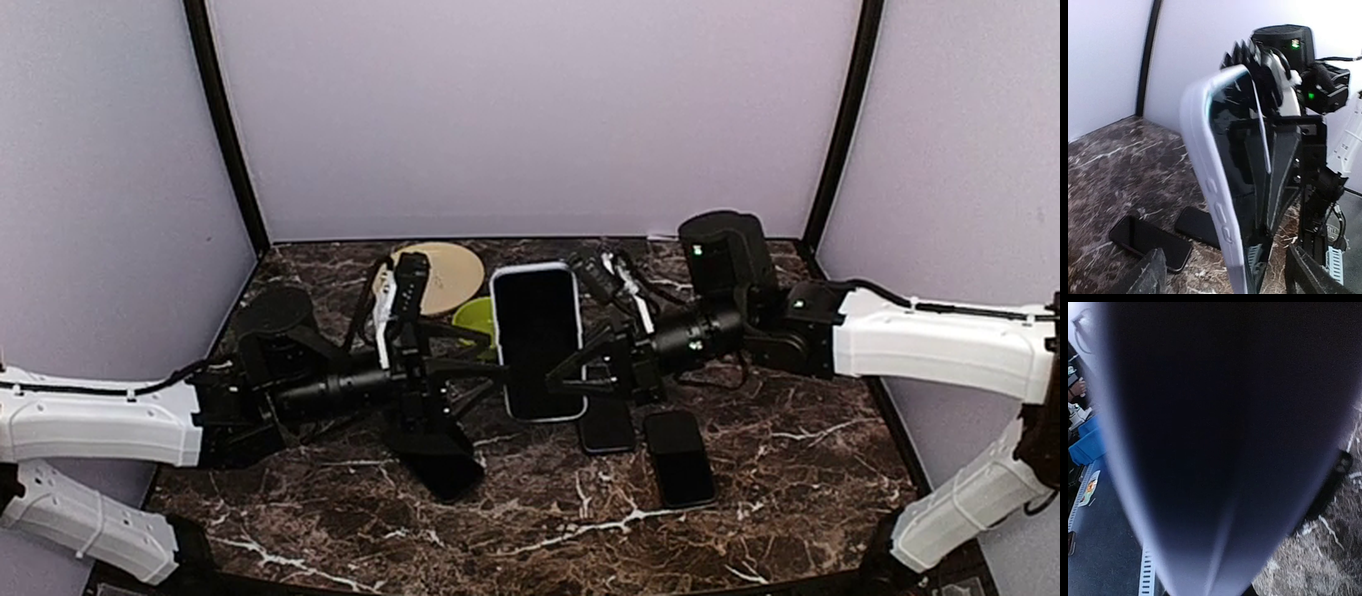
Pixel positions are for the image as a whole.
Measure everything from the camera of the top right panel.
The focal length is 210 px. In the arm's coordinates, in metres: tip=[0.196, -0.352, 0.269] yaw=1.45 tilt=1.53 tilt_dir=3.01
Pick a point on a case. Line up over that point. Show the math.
Case: pixel (1213, 184)
Going straight down, the gripper lands at: (1225, 259)
Error right in the image ~ -0.016 m
Error up in the image ~ 0.004 m
Image right, in the arm's axes = (cos(yaw), sin(yaw)) = (cos(1.45), sin(1.45)) = (0.121, 0.993)
Image up, in the arm's axes = (-sin(yaw), cos(yaw)) = (-0.993, 0.121)
Move = error right * image right + error up * image up = -0.016 * (0.121, 0.993) + 0.004 * (-0.993, 0.121) = (-0.006, -0.015) m
Goal = tip + move = (0.196, -0.352) + (-0.006, -0.015) = (0.190, -0.367) m
Length of the move = sqrt((-0.006)**2 + (-0.015)**2) = 0.016 m
Lined up before the move (within 0.02 m)? 0.016 < 0.02, so yes
